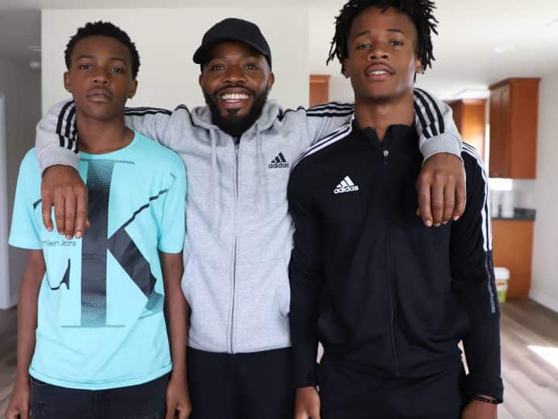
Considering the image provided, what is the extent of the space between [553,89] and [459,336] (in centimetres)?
574

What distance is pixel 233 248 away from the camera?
143 cm

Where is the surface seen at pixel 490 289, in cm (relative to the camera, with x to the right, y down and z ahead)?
(49, 19, 129)

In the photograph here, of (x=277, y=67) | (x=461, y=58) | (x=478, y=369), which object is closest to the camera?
(x=478, y=369)

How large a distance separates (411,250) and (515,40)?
160 inches

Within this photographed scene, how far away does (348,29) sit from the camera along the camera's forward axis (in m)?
1.44

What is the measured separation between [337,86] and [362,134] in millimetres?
5886

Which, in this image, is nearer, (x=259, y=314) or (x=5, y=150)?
(x=259, y=314)

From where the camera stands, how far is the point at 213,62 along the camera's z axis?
4.95 feet

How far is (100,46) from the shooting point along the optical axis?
55.8 inches

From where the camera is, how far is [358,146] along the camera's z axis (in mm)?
1373

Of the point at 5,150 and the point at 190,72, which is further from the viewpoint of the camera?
the point at 5,150

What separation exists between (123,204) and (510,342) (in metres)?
4.27

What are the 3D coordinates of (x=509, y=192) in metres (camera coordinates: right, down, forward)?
(2.76, -0.20, 6.66)

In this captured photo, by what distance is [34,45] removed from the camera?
491 cm

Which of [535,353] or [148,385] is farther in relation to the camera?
[535,353]

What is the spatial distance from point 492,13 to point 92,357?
12.1ft

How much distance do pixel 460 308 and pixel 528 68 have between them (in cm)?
537

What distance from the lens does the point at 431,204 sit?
114 centimetres

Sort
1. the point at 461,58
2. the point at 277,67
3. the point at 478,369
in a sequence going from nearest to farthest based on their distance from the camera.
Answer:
the point at 478,369 → the point at 277,67 → the point at 461,58

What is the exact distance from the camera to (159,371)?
136 centimetres

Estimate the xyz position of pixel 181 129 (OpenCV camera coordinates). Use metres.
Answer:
(-0.27, -0.23, 1.54)

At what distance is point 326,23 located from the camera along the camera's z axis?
162 inches
